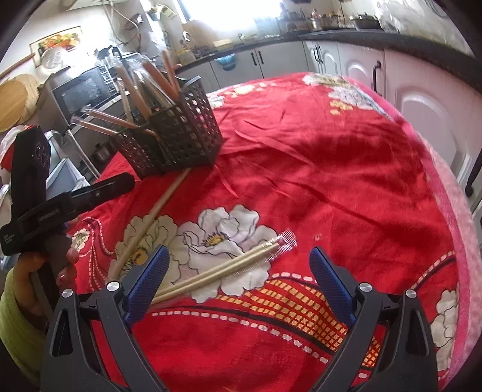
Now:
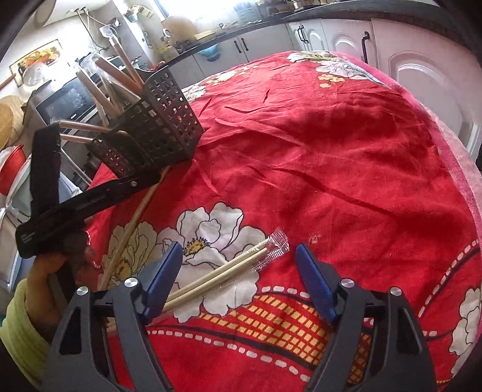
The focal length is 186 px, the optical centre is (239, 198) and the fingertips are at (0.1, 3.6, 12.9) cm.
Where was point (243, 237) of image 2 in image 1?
[259, 234]
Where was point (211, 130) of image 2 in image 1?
[232, 141]
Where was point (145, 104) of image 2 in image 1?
[178, 110]
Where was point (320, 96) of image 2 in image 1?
[330, 122]
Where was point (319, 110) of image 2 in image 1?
[328, 136]
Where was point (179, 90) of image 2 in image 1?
[207, 100]
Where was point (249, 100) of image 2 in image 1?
[267, 118]
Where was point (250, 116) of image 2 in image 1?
[268, 133]
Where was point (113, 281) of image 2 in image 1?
[128, 266]
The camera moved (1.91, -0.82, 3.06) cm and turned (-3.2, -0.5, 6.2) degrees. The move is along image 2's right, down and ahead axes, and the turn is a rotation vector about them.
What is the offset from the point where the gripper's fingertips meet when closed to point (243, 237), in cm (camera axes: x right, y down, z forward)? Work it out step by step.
Same point in image 1: (259, 234)
Lens distortion: small
Without the rotation = (259, 234) rotated by (3.2, 0.5, -6.2) degrees = (264, 221)
Parallax in x = 264 - 243 = 21 px
Pixels from centre = 264 - 239 = 25 px
Depth = (focal length * move right - pixels from centre * move ahead) / parallax = (186 * 1.91 - 25 * 3.06) / 21 = (355.26 - 76.5) / 21 = 278.76 / 21 = 13.3 cm
Right of the camera = (x - centre x) * depth / focal length = (243 - 239) * 13.3 / 186 = 0.3 cm
Down from the camera = (y - centre y) * depth / focal length = (237 - 198) * 13.3 / 186 = 2.8 cm
From the fingertips = (right, down, depth) - fingertips = (0.3, 2.8, 13.3) - (0.1, 3.6, 12.9) = (0.2, -0.8, 0.4) cm
Between the fingers? yes
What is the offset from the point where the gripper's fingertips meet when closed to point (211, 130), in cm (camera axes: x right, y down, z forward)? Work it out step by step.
Same point in image 1: (232, 141)
Lens distortion: small
Without the rotation = (232, 141) rotated by (3.2, 0.5, -6.2) degrees = (227, 131)
Parallax in x = 227 - 211 = 16 px
Pixels from centre = 227 - 239 = -12 px
Depth = (focal length * move right - pixels from centre * move ahead) / parallax = (186 * 1.91 - (-12) * 3.06) / 16 = (355.26 - (-36.72)) / 16 = 391.98 / 16 = 24.5 cm
Right of the camera ~ -3.8 cm
Down from the camera ~ -9.5 cm
From the fingertips = (right, down, depth) - fingertips = (-3.8, -9.5, 24.5) - (0.1, 3.6, 12.9) = (-3.9, -13.1, 11.6) cm
Between the fingers? no
